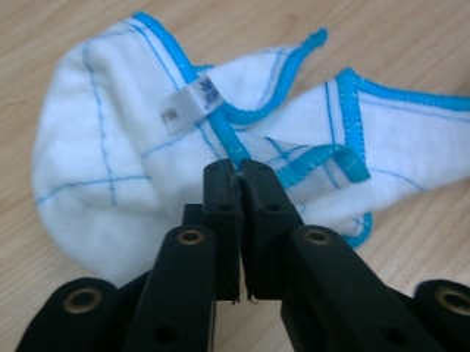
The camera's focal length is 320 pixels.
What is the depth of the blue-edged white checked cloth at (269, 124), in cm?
13.8
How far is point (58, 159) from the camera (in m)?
0.123
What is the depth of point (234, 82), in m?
0.149
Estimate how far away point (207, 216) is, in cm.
8.0
